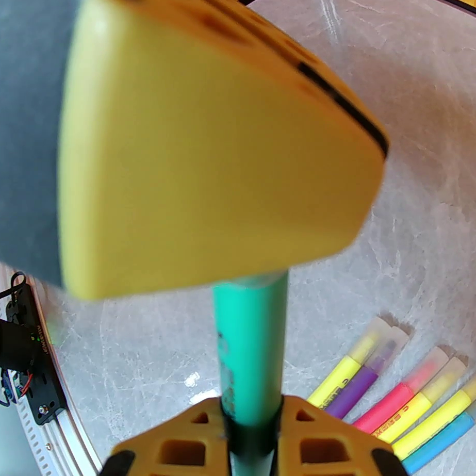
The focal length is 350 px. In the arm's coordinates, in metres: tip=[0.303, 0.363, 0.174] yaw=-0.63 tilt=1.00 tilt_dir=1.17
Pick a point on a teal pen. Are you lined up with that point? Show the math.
Teal pen: at (247, 349)
Going straight down, the gripper lands at: (321, 398)
Gap right in the image ≈ 0.010 m, after correcting for the viewing angle (in raw pixels, the point is left of the landing spot)
Gap up in the image ≈ 0.012 m
Image right, in the arm's axes = (cos(yaw), sin(yaw)) = (cos(-0.63), sin(-0.63)) = (0.808, -0.589)
Image up, in the arm's axes = (-sin(yaw), cos(yaw)) = (0.589, 0.808)
Move = gap right · image right + gap up · image up = 0.010 · (0.808, -0.589) + 0.012 · (0.589, 0.808) = (0.015, 0.004) m
Goal = tip + move = (0.303, 0.363) + (0.015, 0.004) = (0.318, 0.367) m
Distance to move = √(0.015² + 0.004²) = 0.016 m
Lined up (within 0.02 m)? 0.016 < 0.02, so yes
